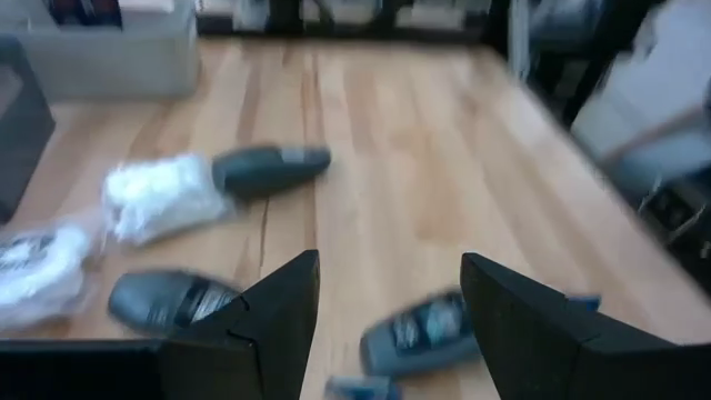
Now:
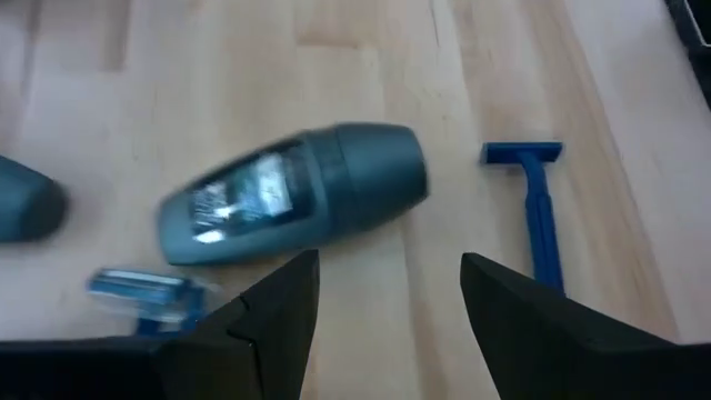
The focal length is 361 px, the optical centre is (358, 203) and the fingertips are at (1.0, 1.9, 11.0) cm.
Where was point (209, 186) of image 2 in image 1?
[403, 320]
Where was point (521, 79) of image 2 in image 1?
[559, 257]
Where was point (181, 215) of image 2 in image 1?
[387, 338]
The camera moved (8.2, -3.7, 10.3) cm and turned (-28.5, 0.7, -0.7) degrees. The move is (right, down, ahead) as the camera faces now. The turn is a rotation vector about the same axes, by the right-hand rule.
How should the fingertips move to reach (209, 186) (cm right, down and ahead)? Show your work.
Same point in image 1: (403, 320)
Lens distortion: small
With the camera's turn undone = (403, 320) rotated by (28.5, -0.7, 0.7) degrees = (397, 136)
Parallax in x = 397 − 209 = 188 px
Pixels from centre = 397 − 358 = 39 px
Depth = (focal length × move right − pixels from centre × move ahead) / parallax = (361 × 8.2 − 39 × 10.3) / 188 = (2960.2 − 401.7) / 188 = 2558.5 / 188 = 13.6 cm
Right of the camera = (x − centre x) × depth / focal length = (209 − 358) × 13.6 / 361 = -5.6 cm
Down from the camera = (y − centre y) × depth / focal length = (186 − 203) × 13.6 / 361 = -0.6 cm
Offset = (right, down, depth) − fingertips = (-5.6, -0.6, 13.6) − (1.0, 1.9, 11.0) = (-6.6, -2.5, 2.6) cm
Would the fingertips close on that exact spot? no
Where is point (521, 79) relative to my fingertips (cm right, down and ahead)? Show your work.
Same point in image 1: (559, 257)
Lens distortion: small
With the camera's turn undone = (559, 257) rotated by (28.5, -0.7, 0.7) degrees = (564, 75)
Parallax in x = 564 − 521 = 43 px
Pixels from centre = 564 − 358 = 206 px
Depth = (focal length × move right − pixels from centre × move ahead) / parallax = (361 × 8.2 − 206 × 10.3) / 43 = (2960.2 − 2121.8) / 43 = 838.4 / 43 = 19.5 cm
Right of the camera = (x − centre x) × depth / focal length = (521 − 358) × 19.5 / 361 = 8.8 cm
Down from the camera = (y − centre y) × depth / focal length = (79 − 203) × 19.5 / 361 = -6.7 cm
Offset = (right, down, depth) − fingertips = (8.8, -6.7, 19.5) − (1.0, 1.9, 11.0) = (7.8, -8.6, 8.5) cm
Would the fingertips close on that exact spot? no
